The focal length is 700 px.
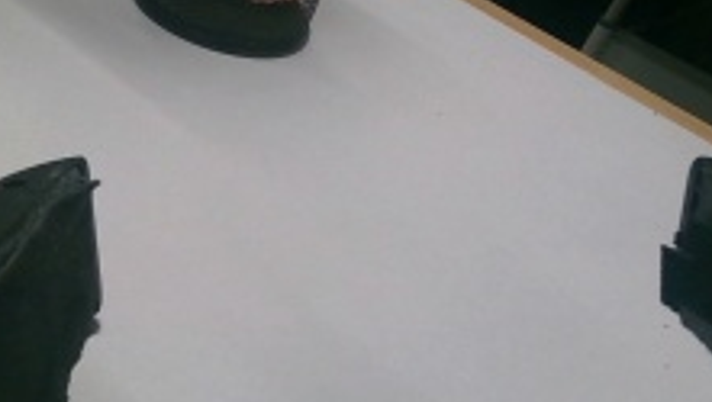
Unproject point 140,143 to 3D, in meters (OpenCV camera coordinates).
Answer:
(-0.070, -0.019, 0.222)

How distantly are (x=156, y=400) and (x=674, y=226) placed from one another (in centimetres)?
24.1

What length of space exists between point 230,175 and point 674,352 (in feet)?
0.514

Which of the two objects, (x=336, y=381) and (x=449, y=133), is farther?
(x=449, y=133)

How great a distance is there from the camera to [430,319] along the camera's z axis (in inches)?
8.17

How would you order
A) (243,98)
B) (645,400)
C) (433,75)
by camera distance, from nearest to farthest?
(645,400) → (243,98) → (433,75)

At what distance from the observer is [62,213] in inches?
3.12

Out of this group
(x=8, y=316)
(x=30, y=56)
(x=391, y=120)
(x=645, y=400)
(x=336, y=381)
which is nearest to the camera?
(x=8, y=316)

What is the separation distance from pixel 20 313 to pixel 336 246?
0.151 metres

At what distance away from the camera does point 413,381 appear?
18.8cm

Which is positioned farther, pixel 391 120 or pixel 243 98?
pixel 391 120

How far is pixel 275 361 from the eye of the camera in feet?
0.577

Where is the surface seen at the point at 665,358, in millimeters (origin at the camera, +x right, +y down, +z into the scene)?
(99, 50, 233)

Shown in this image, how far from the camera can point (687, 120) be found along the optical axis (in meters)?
0.489

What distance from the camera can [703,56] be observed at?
166.4 cm

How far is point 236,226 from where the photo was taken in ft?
0.685

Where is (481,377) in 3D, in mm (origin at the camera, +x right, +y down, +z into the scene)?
(34, 48, 197)

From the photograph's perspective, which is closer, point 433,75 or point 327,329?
point 327,329

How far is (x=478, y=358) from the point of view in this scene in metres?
0.202

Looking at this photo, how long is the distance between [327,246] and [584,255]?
10.6 cm

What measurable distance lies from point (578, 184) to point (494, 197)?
0.055m

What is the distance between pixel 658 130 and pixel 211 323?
0.307m

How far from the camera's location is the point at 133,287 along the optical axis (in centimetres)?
17.7
